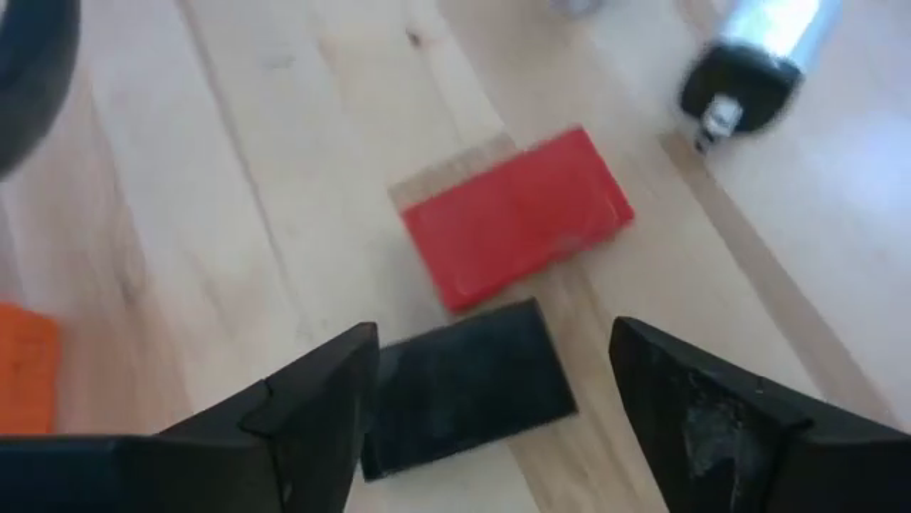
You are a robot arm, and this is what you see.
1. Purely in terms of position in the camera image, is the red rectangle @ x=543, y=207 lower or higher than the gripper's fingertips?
higher
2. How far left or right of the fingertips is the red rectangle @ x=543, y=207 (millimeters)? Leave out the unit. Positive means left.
-15
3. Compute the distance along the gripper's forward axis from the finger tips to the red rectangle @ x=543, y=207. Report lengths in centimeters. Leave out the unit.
4
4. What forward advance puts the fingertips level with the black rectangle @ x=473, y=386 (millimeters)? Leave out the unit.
11
